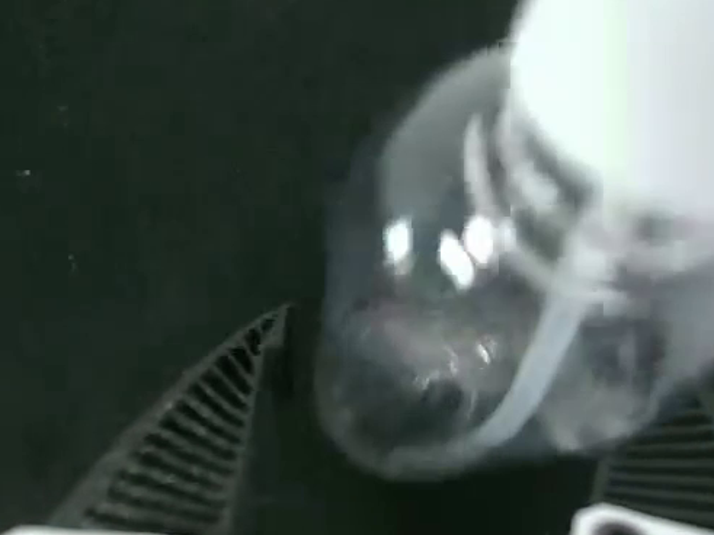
From the camera's viewpoint, the farther of the spot at pixel (89, 499) and the spot at pixel (231, 125) is the spot at pixel (231, 125).
Seen from the camera, the spot at pixel (323, 198) lies at a depth of 156 mm.
Depth comparison of the spot at pixel (112, 518) and the spot at pixel (12, 438): the farther is the spot at pixel (12, 438).
The depth of the spot at pixel (676, 518) is 82 mm.
